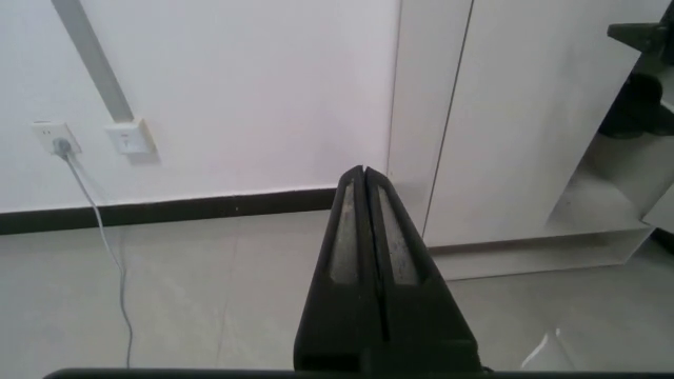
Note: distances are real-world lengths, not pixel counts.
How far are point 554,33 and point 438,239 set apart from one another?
0.357 meters

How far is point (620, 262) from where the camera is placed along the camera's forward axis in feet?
2.514

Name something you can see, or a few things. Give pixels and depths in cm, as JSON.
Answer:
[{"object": "cabinet", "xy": [506, 116], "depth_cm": 46.6}]

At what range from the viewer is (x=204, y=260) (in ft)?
2.647

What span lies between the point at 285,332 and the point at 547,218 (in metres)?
0.538

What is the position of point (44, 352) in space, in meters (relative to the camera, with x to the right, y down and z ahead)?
(-0.561, 0.305, 0.672)

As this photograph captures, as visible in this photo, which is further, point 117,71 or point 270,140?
point 270,140

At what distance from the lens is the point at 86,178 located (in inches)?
30.86

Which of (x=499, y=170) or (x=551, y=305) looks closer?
(x=499, y=170)

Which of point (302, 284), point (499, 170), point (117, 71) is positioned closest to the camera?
point (499, 170)

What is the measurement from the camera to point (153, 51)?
618 mm

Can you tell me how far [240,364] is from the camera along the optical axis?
63.9cm

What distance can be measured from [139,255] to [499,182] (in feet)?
2.587

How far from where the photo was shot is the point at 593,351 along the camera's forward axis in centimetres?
64.8

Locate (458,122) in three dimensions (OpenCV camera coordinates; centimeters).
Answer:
(16.3, -9.5, 46.0)

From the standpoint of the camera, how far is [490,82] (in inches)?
16.80

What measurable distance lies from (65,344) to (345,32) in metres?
0.805

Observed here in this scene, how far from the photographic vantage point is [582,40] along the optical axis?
1.337ft
